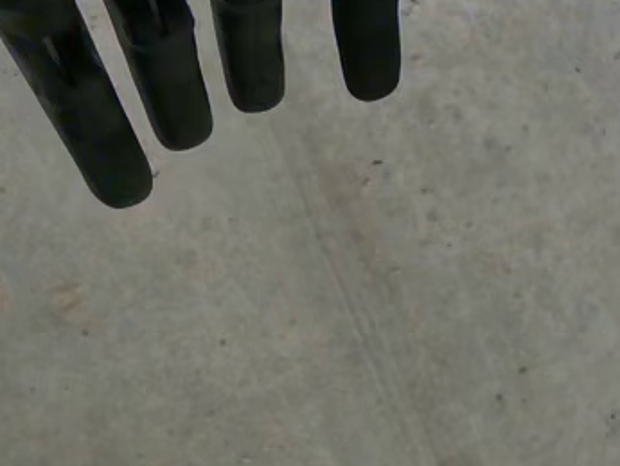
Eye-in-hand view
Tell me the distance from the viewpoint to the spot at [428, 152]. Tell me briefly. Looks like 74.6 cm.
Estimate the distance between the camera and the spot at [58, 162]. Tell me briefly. Around 68.2 cm.
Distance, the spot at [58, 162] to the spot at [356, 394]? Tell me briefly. I'd say 35.4 cm.
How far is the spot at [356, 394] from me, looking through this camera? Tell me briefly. The spot at [356, 394] sits about 68.5 cm away.
